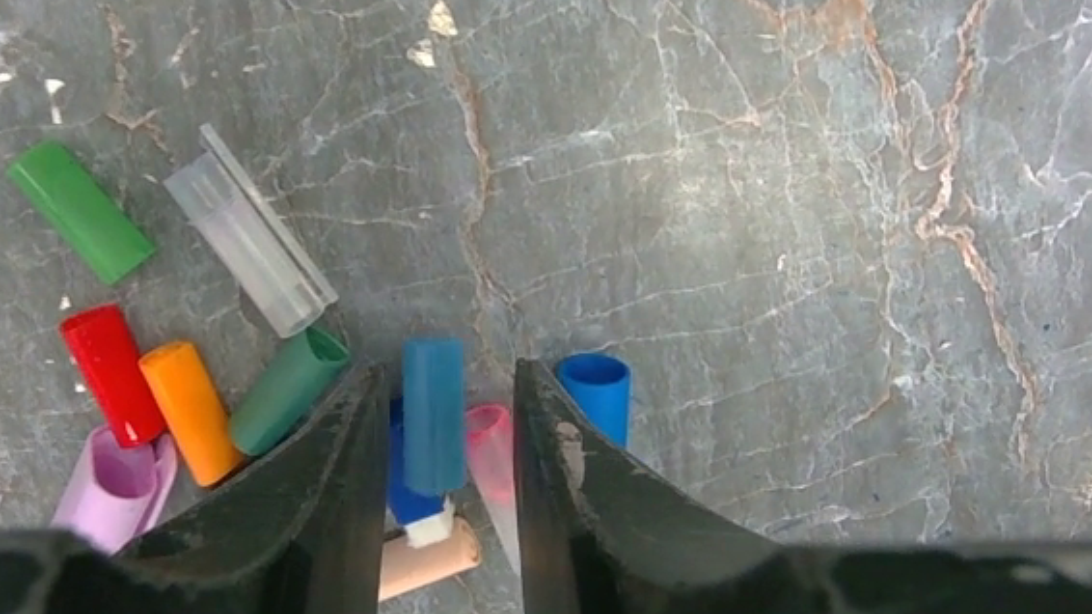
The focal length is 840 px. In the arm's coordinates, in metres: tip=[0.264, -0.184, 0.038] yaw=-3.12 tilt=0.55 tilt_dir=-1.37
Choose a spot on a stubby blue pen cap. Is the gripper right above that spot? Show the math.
Stubby blue pen cap: at (433, 358)
Going straight down, the gripper lands at: (465, 316)
Error right in the picture ≈ -0.006 m
Error up in the picture ≈ -0.005 m
Picture right, in the arm's axes = (cos(yaw), sin(yaw)) = (cos(-3.12), sin(-3.12)) = (-1.000, -0.022)
Picture up, in the arm's axes = (-sin(yaw), cos(yaw)) = (0.022, -1.000)
Move = error right × picture right + error up × picture up = -0.006 × (-1.000, -0.022) + (-0.005) × (0.022, -1.000) = (0.006, 0.005) m
Target = tip + move = (0.264, -0.184) + (0.006, 0.005) = (0.270, -0.179) m
Length of the move = √(0.006² + 0.005²) = 0.008 m
Lined up (within 0.02 m)? 0.008 < 0.02, so yes
